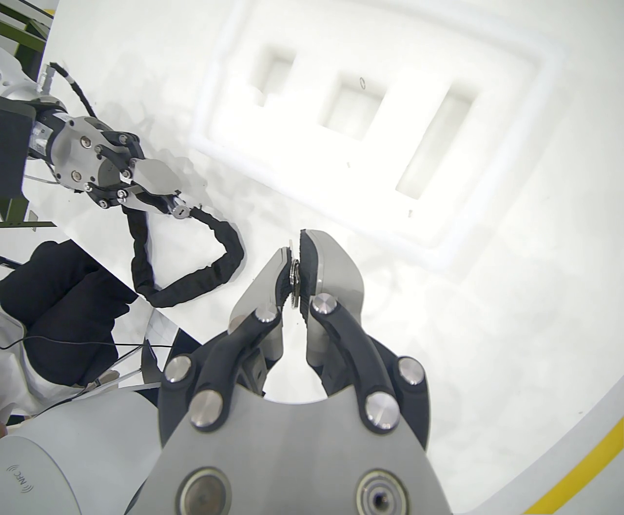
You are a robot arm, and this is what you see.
Between the surface at 249,126 and the surface at 73,321, the one closer to the camera is the surface at 249,126.
The surface at 252,226 sits deeper in the scene than the surface at 429,46, by 11.8 cm.
The surface at 282,360 is at a depth of 31.7 cm.
The surface at 465,368 is at a depth of 24.3 cm.
The real-world distance between the surface at 174,300 and the surface at 429,46 is approximately 41.9 cm.
From where the picture was taken, the surface at 174,300 is about 34.2 cm away.
